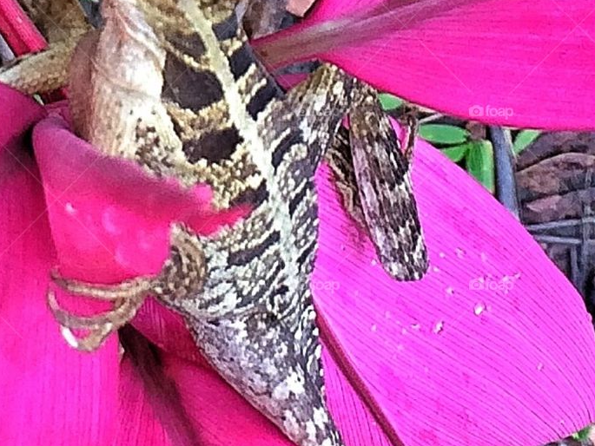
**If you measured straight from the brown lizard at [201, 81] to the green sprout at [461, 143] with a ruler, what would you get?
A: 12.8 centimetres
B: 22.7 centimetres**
A

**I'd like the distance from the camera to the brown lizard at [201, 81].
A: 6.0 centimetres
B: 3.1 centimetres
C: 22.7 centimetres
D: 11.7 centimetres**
C

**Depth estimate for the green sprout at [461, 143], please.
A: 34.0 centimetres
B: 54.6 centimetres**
A

